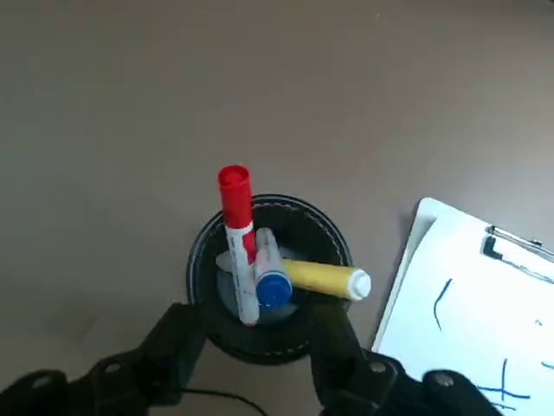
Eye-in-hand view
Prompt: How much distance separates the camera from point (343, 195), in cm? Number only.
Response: 29.3

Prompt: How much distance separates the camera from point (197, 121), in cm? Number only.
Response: 29.4

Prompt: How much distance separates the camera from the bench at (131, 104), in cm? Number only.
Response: 29.1

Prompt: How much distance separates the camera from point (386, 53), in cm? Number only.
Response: 32.8

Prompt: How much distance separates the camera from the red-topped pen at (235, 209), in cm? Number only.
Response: 16.0

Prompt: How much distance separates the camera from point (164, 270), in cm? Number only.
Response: 26.6

